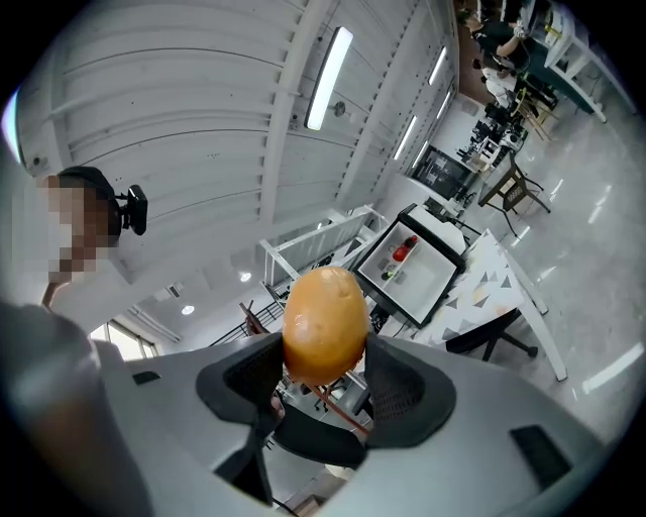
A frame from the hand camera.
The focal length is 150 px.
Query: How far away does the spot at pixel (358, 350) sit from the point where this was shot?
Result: 0.1 metres
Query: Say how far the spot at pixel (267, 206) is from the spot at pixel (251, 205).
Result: 0.2 metres
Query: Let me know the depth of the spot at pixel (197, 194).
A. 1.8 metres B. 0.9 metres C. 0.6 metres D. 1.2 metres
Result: D
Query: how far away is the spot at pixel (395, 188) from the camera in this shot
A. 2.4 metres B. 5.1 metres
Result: B
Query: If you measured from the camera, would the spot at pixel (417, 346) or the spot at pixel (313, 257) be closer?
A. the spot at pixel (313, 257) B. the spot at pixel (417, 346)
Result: B
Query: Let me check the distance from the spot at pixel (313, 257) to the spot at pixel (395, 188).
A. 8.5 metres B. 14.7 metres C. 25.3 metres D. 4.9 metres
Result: D
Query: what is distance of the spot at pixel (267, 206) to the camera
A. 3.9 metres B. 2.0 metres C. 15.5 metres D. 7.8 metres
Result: B
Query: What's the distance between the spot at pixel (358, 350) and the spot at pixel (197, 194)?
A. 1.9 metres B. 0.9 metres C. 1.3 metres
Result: A
